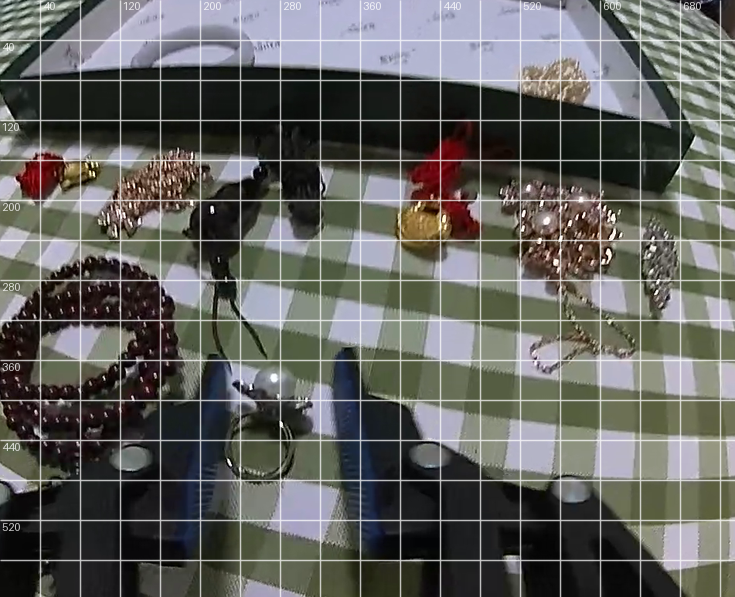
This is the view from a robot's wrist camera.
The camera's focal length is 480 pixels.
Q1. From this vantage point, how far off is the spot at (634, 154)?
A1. 16.9 cm

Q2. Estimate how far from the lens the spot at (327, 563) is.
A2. 10.4 cm

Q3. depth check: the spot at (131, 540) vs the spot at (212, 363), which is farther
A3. the spot at (212, 363)

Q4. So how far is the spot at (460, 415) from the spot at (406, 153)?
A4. 10.9 cm

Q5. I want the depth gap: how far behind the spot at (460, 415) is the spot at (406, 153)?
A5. 5.9 cm

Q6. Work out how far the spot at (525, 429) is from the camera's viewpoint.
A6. 12.8 cm

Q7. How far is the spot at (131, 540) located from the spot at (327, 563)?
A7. 5.8 cm

